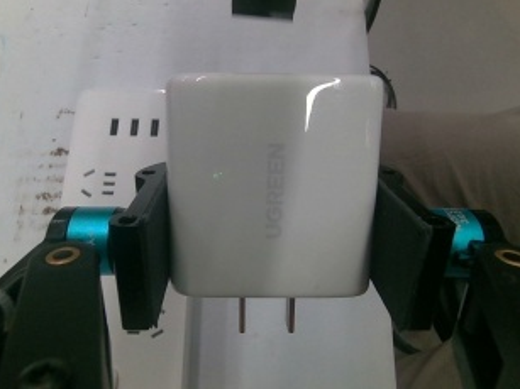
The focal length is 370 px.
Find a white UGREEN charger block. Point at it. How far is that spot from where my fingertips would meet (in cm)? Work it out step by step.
Where the fingertips would meet: at (263, 210), depth ≈ 11.4 cm
White UGREEN charger block: at (273, 134), depth ≈ 8.6 cm
Forward = object depth − fingertip depth = 8.6 − 11.4 = -2.8 cm
Right of the fingertips ≈ 0.0 cm
Down from the fingertips ≈ -2.0 cm
Total distance = √(forward² + right² + down²) = √((-2.8)² + 0.0² + (-2.0)²) = 3.4 cm
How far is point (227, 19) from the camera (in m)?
0.307
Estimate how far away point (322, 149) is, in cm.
8.7
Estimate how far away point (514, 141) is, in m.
0.384
